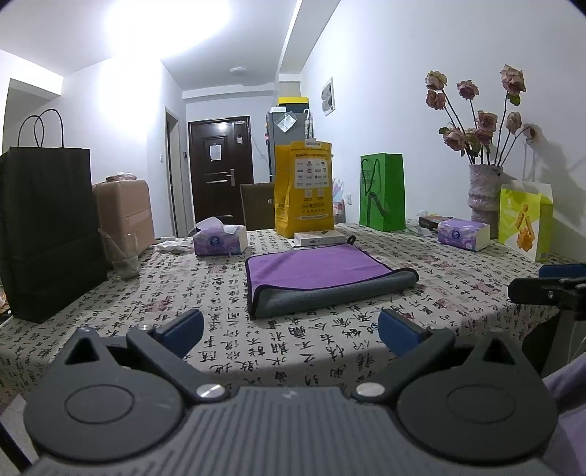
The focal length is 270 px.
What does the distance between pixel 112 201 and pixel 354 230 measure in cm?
76.6

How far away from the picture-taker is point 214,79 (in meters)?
3.859

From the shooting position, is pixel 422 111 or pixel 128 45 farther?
pixel 128 45

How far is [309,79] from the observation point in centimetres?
311.6

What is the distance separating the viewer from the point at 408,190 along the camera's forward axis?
1.397 m

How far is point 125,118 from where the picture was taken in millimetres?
2486

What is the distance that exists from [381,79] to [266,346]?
172.0 cm

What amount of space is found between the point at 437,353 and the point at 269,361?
0.250m

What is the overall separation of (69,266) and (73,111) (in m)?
3.380

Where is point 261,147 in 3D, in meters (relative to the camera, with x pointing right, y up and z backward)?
(-0.555, 1.786, -4.840)

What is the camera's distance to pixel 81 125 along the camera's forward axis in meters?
2.357

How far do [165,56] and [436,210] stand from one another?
3667 mm

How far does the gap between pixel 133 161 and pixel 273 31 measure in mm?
2232

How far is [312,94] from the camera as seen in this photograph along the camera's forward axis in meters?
3.051

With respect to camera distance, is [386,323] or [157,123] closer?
[386,323]

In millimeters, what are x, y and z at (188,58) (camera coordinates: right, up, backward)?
(-1423, 2556, -2939)

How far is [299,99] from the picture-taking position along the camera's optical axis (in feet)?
10.860

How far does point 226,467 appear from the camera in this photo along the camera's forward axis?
0.035m

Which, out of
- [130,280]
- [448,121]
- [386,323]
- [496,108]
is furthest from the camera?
[448,121]

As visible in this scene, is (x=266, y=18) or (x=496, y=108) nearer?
(x=496, y=108)

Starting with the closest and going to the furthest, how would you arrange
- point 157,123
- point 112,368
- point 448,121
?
point 112,368 < point 448,121 < point 157,123

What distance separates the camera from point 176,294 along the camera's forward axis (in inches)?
18.80

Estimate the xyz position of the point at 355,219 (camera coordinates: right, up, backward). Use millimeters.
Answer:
(539, 212, -2279)
